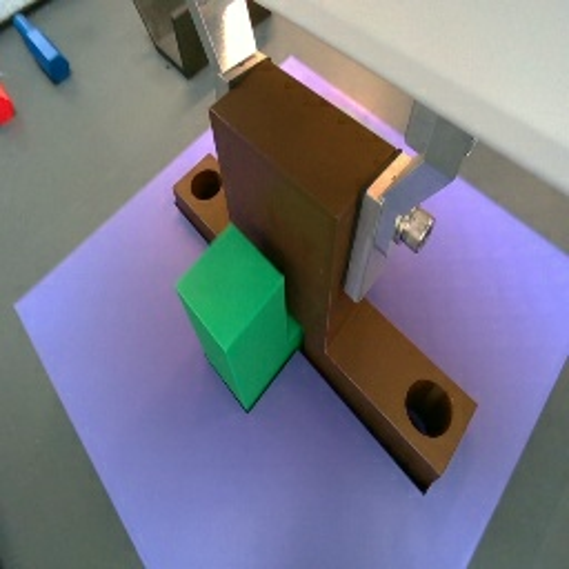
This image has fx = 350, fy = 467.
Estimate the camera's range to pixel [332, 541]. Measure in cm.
That's 14 cm.
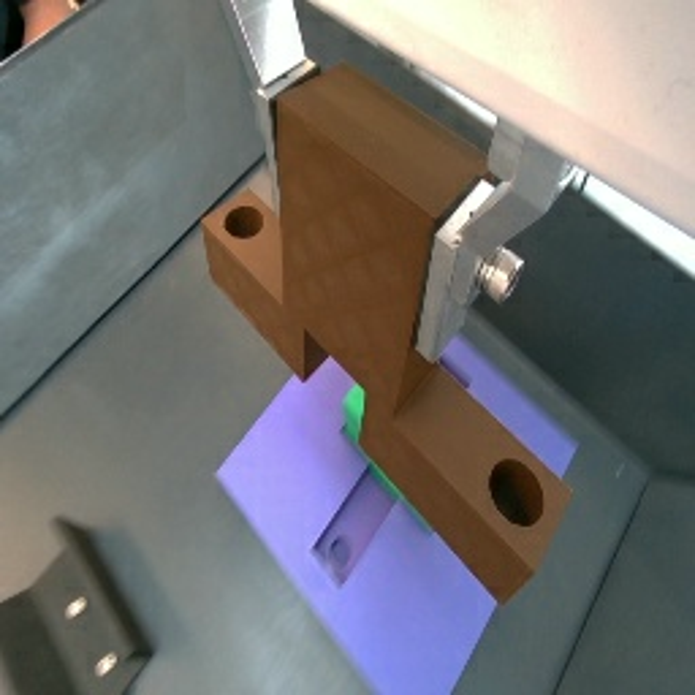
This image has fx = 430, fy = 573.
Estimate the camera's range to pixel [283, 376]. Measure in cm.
That's 47 cm.
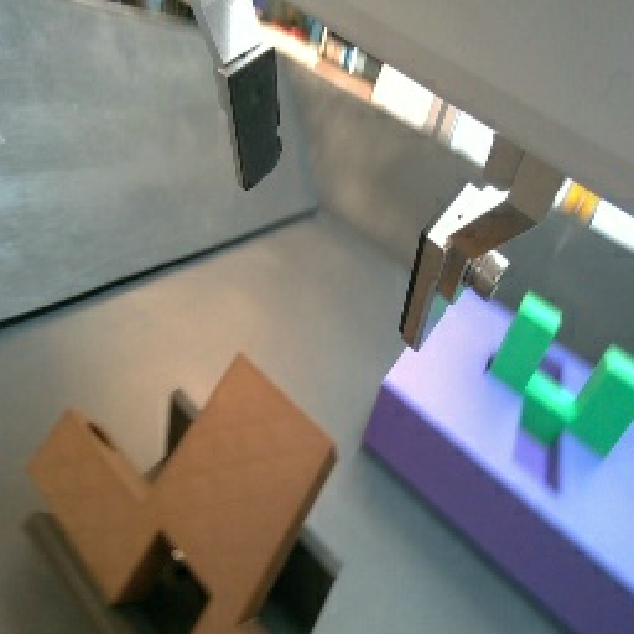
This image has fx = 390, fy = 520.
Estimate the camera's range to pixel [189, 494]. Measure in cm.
That's 18 cm.
